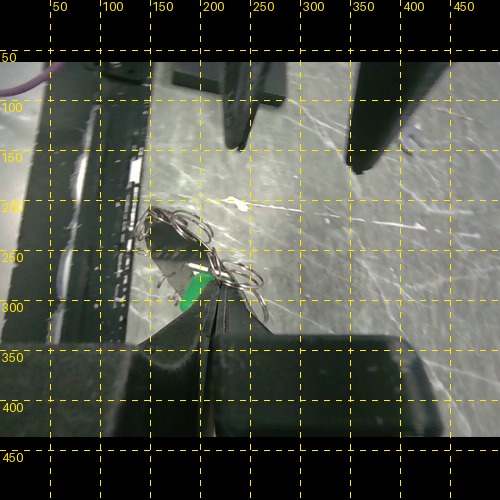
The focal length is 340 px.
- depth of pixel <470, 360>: 0.518 meters
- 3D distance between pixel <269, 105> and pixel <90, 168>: 0.263 meters
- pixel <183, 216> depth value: 0.415 meters
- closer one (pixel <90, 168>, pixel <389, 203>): Pixel <90, 168>
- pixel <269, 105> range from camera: 0.489 meters
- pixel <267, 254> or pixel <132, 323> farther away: Pixel <267, 254>
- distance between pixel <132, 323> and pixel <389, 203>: 0.405 meters
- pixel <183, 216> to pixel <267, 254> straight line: 0.117 meters
